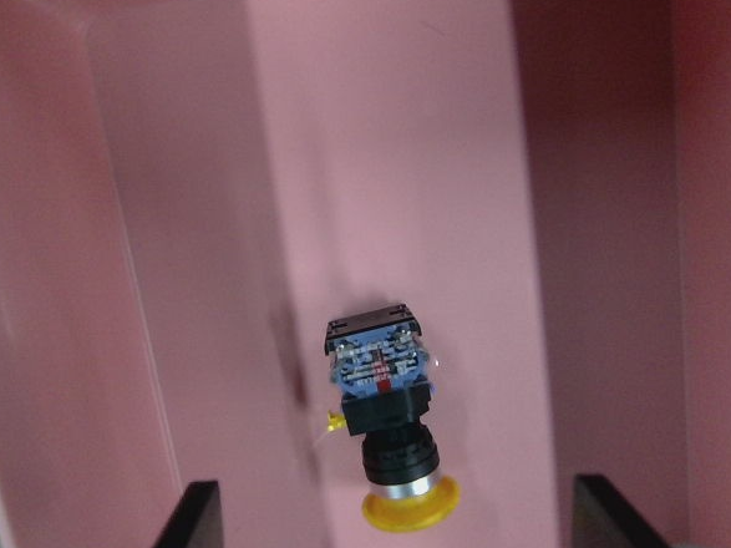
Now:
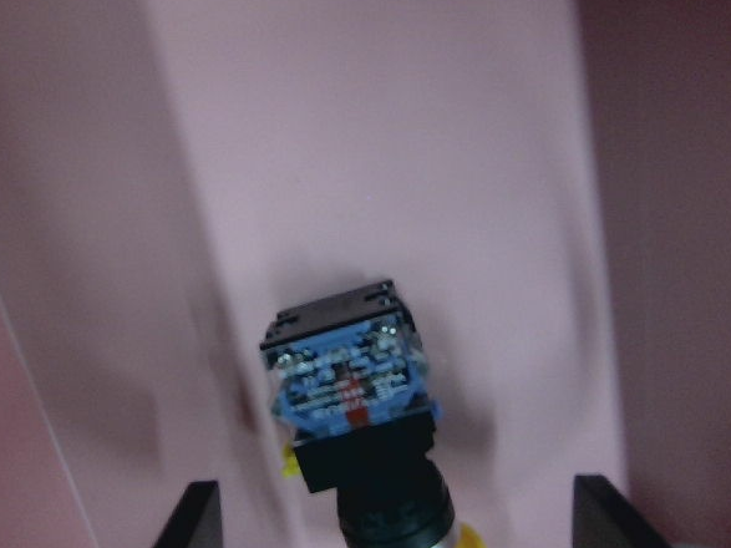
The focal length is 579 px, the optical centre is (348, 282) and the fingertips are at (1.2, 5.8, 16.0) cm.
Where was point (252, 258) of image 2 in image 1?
[316, 286]
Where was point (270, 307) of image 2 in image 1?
[325, 318]
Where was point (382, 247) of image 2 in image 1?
[400, 282]
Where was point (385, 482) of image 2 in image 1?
[397, 431]
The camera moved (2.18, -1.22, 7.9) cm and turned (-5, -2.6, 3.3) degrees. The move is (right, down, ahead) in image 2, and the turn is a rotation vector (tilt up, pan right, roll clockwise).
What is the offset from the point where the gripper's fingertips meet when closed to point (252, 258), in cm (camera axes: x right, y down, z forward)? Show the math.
In image 1: (316, 286)
Lens distortion: small
With the camera's turn undone = (316, 286) rotated by (5, 2.6, -3.3) degrees = (341, 237)
Shift in x = 341 - 252 = 89 px
Pixels from centre = 341 - 348 = -7 px
Depth = (focal length * move right - pixels from centre * move ahead) / shift = (579 * 2.18 - (-7) * 7.9) / 89 = (1262.22 - (-55.3)) / 89 = 1317.52 / 89 = 14.8 cm
Right of the camera = (x - centre x) * depth / focal length = (252 - 348) * 14.8 / 579 = -2.5 cm
Down from the camera = (y - centre y) * depth / focal length = (258 - 282) * 14.8 / 579 = -0.6 cm
From the fingertips = (right, down, depth) - fingertips = (-2.5, -0.6, 14.8) - (1.2, 5.8, 16.0) = (-3.7, -6.4, -1.2) cm
Would closing now pinch that exact spot? no
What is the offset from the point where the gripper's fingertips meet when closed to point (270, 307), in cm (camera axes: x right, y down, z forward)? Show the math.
In image 1: (325, 318)
Lens distortion: small
With the camera's turn undone = (325, 318) rotated by (5, 2.6, -3.3) degrees = (352, 268)
Shift in x = 352 - 270 = 82 px
Pixels from centre = 352 - 348 = 4 px
Depth = (focal length * move right - pixels from centre * move ahead) / shift = (579 * 2.18 - 4 * 7.9) / 82 = (1262.22 - 31.6) / 82 = 1230.62 / 82 = 15.0 cm
Right of the camera = (x - centre x) * depth / focal length = (270 - 348) * 15.0 / 579 = -2.0 cm
Down from the camera = (y - centre y) * depth / focal length = (307 - 282) * 15.0 / 579 = 0.6 cm
From the fingertips = (right, down, depth) - fingertips = (-2.0, 0.6, 15.0) - (1.2, 5.8, 16.0) = (-3.2, -5.2, -1.0) cm
Would closing now pinch that exact spot? no
